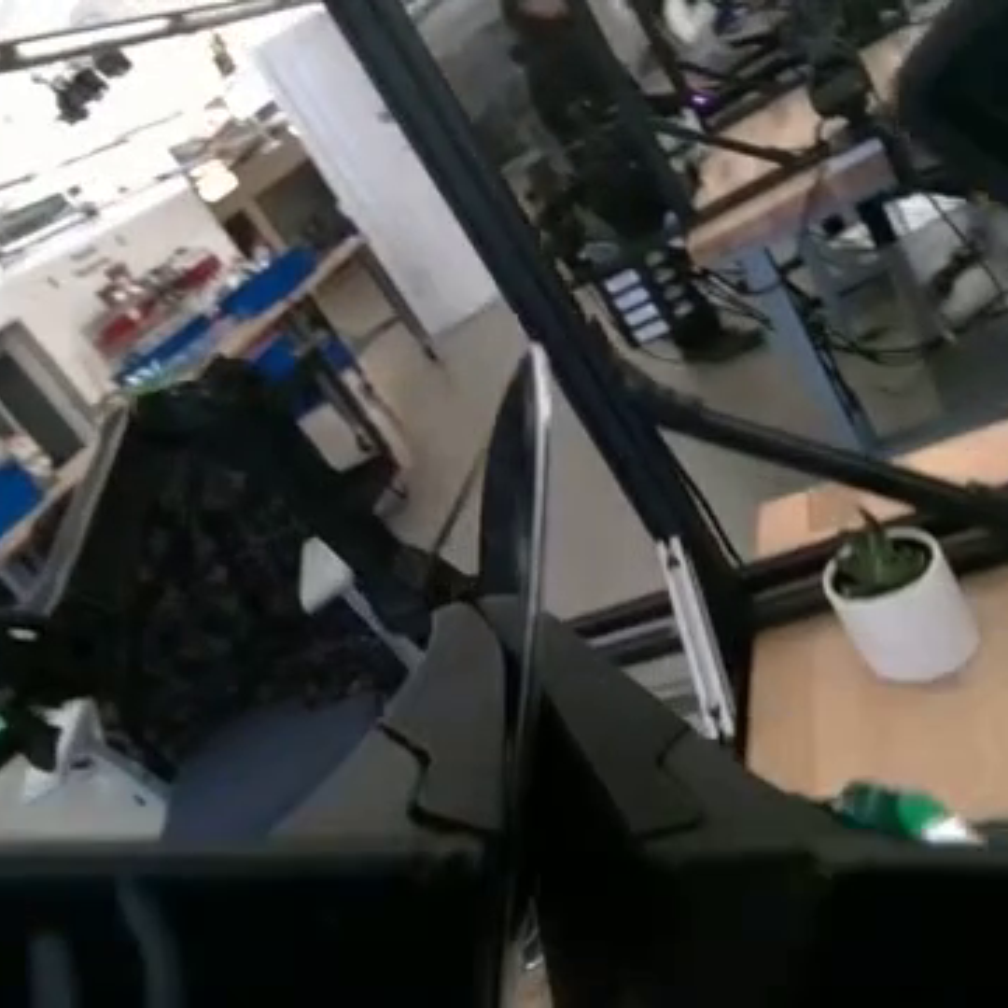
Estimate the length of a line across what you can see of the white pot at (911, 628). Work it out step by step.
Physical size ≈ 7.3 cm
Opposite edges: (848, 638), (956, 584)
Size in pixels = √((956 − 848)² + (638 − 584)²) = 121 px
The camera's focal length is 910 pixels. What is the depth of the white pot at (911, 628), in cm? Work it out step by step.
Depth = focal length × physical size ÷ size in pixels = 910 × 7.3 ÷ 121 = 54.9 cm
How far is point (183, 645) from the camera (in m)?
1.870
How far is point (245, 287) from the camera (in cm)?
485.8
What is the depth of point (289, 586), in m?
1.864
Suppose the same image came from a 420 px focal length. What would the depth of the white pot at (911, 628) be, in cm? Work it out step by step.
Depth = focal length × physical size ÷ size in pixels = 420 × 7.3 ÷ 121 = 25.3 cm
